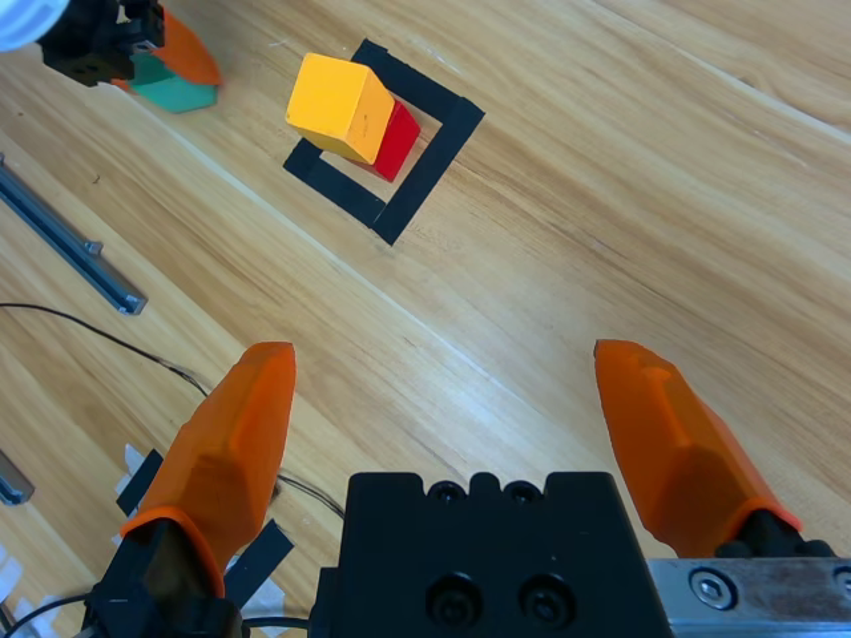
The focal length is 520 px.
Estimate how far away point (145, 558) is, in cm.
7.7
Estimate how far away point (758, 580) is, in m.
0.072
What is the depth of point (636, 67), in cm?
30.2
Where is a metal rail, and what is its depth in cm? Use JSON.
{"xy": [67, 239], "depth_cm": 39.9}
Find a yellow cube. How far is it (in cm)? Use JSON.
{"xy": [339, 108], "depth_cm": 26.5}
